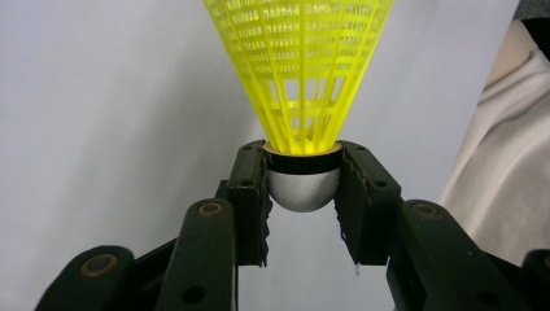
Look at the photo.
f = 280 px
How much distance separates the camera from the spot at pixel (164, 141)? 7.0 inches
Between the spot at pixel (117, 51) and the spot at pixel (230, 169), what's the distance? 4.1 inches
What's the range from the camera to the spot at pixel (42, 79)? 6.8 inches
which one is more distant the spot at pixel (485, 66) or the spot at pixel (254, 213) the spot at pixel (485, 66)
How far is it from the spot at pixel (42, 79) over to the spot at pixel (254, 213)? 7.1 inches
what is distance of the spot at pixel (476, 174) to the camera 8.7 inches
